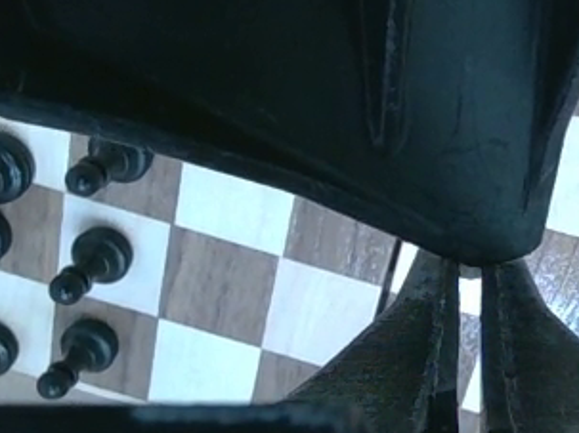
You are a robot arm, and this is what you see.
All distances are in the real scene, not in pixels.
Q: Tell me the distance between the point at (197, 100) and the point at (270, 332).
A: approx. 6.0 in
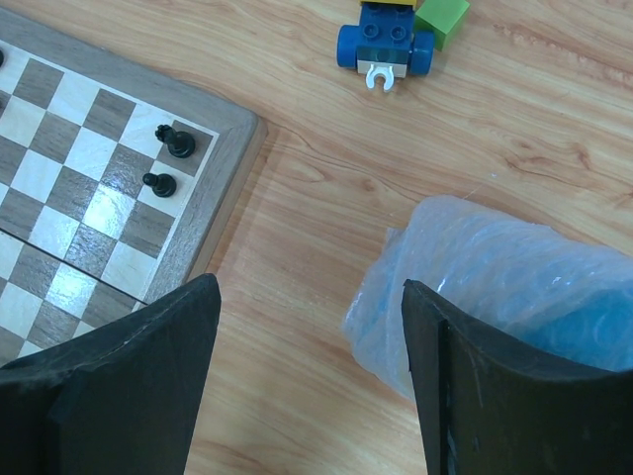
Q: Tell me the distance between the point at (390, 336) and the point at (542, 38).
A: approx. 8.8 in
